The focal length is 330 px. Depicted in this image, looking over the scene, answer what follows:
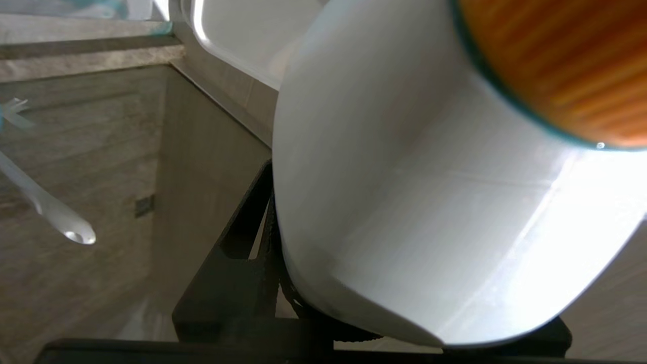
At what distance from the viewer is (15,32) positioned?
1.924 feet

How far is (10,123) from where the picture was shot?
20.85 inches

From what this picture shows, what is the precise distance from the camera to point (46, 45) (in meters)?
0.628

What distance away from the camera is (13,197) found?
44.4cm

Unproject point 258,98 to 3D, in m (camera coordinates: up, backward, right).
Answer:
(0.199, -0.749, -0.159)

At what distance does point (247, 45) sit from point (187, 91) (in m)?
0.583

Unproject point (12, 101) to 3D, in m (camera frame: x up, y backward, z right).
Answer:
(0.148, -0.570, -0.564)

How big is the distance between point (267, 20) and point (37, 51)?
2.052 ft

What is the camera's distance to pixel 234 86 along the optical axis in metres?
0.775

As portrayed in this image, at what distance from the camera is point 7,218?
1.394ft

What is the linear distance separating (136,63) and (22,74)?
0.218m

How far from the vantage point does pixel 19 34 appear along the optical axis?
594mm

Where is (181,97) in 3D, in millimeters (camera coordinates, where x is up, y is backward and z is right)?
(210, -781, -354)

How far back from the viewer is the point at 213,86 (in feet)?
2.621

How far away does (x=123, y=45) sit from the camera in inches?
28.74
